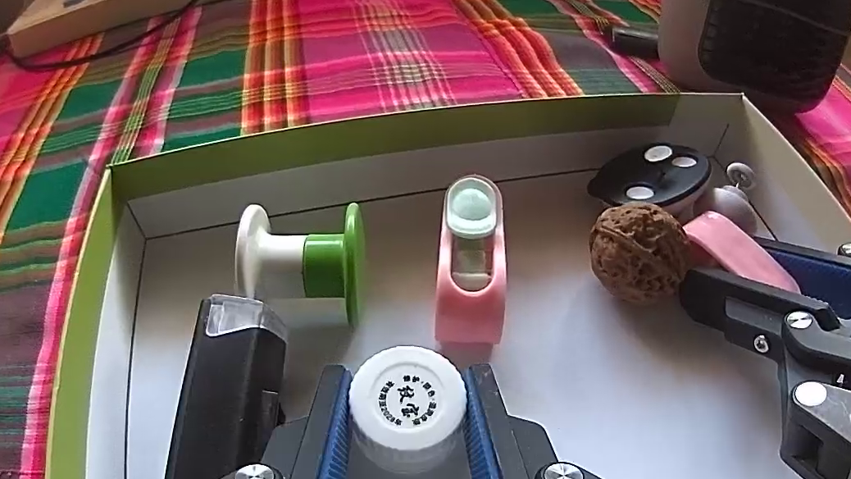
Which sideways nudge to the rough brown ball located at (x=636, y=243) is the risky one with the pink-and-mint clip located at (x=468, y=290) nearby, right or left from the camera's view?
Left

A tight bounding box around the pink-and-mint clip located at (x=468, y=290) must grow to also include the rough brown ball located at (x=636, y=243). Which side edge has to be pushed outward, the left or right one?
Right

